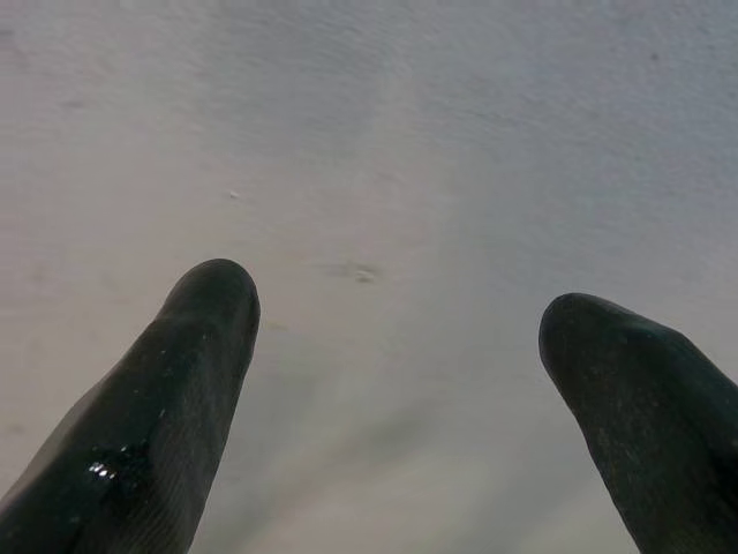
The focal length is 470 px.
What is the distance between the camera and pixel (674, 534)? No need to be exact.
0.07 meters.

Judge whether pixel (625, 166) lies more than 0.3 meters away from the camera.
No.

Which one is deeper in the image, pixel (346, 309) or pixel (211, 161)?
Pixel (346, 309).

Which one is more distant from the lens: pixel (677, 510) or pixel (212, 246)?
Pixel (212, 246).

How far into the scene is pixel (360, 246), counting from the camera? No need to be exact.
0.26 meters.

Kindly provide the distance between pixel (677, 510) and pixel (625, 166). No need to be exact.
0.21 meters.

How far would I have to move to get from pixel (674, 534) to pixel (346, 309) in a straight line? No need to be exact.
0.24 meters.

